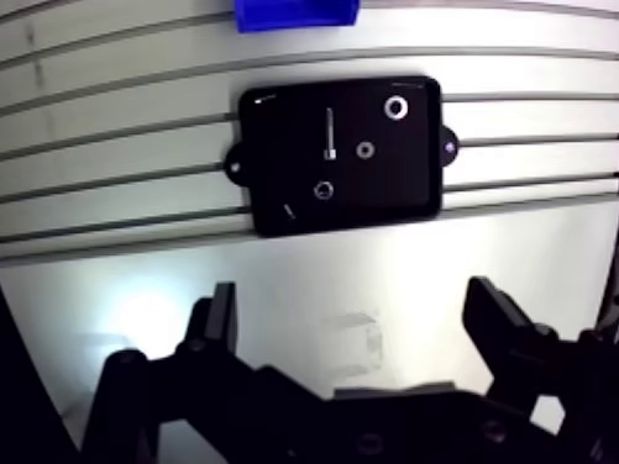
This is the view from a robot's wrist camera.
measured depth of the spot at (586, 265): 0.552 metres
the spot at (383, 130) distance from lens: 0.468 metres
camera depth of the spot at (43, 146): 0.450 metres
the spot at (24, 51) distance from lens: 0.399 metres
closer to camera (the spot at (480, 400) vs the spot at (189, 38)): the spot at (480, 400)
